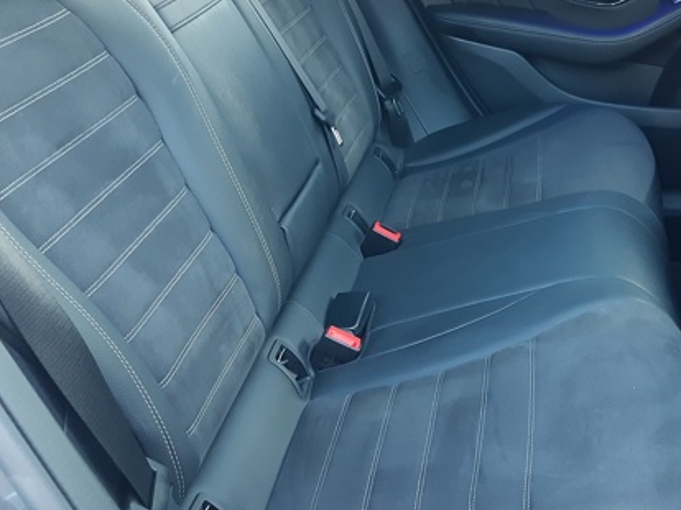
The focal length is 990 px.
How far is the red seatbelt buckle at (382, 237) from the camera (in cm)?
152.2
